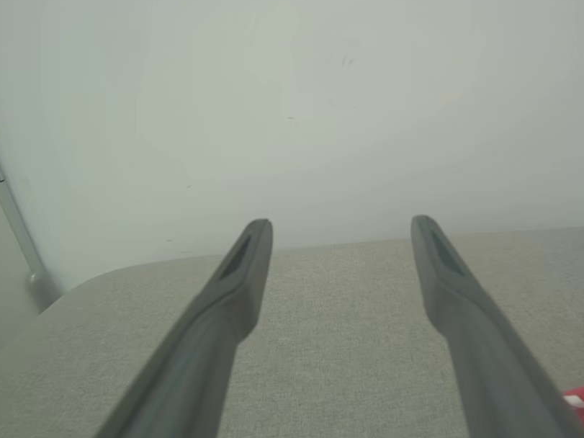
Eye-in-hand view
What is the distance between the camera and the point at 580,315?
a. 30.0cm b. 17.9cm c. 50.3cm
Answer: a. 30.0cm
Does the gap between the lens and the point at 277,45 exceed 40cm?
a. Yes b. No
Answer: a. Yes
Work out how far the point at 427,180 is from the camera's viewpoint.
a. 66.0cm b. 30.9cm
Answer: a. 66.0cm
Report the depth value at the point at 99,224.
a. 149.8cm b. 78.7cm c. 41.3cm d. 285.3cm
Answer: b. 78.7cm
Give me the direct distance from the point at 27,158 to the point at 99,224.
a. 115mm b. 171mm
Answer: b. 171mm
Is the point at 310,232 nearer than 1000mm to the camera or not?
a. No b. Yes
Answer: b. Yes
